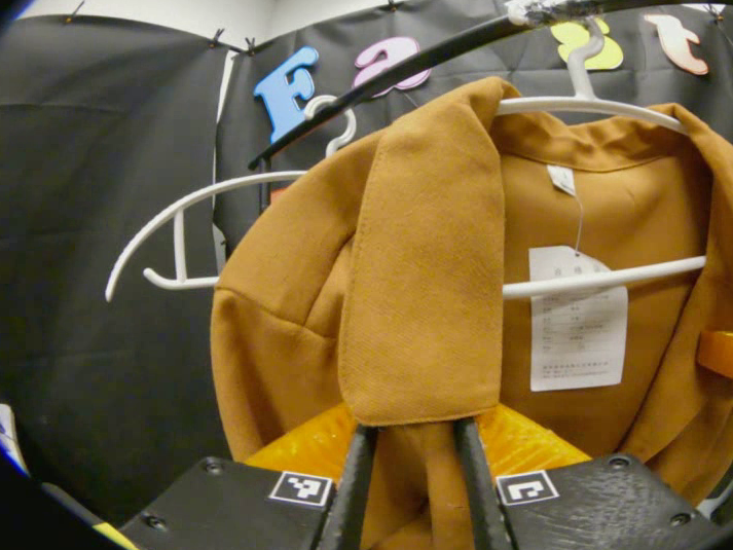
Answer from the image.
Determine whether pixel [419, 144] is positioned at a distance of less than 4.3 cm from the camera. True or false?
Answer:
False.
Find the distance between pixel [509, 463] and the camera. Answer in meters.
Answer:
0.071 m.
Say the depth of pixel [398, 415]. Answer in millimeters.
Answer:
94 mm.
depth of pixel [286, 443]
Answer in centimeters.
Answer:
9.1 cm.
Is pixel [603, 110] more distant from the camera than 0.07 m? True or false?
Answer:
True.
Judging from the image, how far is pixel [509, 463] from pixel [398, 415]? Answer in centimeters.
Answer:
3.8 cm.
